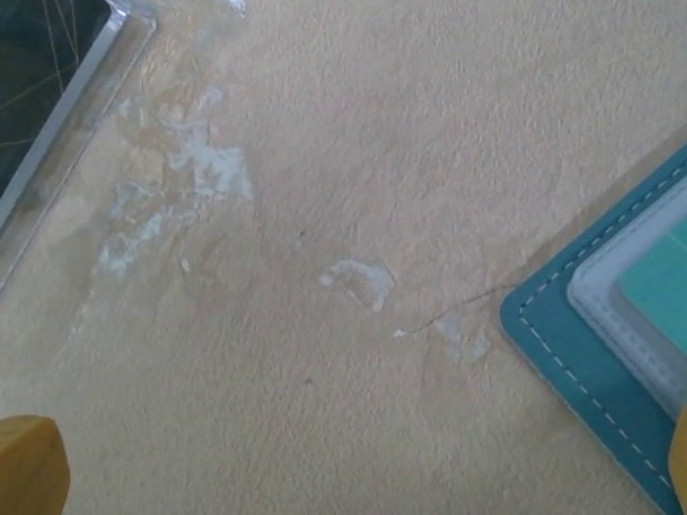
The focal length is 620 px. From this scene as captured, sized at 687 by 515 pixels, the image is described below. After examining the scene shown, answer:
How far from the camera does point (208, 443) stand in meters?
0.128

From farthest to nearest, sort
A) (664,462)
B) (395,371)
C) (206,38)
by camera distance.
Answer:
(206,38) > (395,371) > (664,462)

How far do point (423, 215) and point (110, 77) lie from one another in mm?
89

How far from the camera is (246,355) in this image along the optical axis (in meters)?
0.129

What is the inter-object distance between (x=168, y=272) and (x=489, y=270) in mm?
70

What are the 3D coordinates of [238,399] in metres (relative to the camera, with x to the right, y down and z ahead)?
(-0.021, 0.029, 0.127)

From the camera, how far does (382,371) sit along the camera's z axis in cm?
11.9

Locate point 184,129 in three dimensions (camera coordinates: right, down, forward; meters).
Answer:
(-0.038, -0.030, 0.144)

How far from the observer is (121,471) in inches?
5.23

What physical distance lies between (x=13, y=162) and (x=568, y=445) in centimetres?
13.4

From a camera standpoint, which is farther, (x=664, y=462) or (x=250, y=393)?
(x=250, y=393)

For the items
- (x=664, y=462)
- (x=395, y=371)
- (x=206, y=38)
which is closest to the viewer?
(x=664, y=462)

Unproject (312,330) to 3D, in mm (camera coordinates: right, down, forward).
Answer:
(-6, 14, 125)

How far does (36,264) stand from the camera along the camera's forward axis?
0.494 ft

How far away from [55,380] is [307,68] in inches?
3.59

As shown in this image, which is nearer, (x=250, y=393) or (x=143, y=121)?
(x=250, y=393)

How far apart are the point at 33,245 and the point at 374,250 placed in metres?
0.087

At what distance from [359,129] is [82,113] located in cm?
7.3

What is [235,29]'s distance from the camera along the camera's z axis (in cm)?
14.5

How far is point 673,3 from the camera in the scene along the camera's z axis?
4.44 inches

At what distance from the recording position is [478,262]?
0.382 ft

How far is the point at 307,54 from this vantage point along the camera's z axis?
0.449ft

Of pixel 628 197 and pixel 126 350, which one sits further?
pixel 126 350
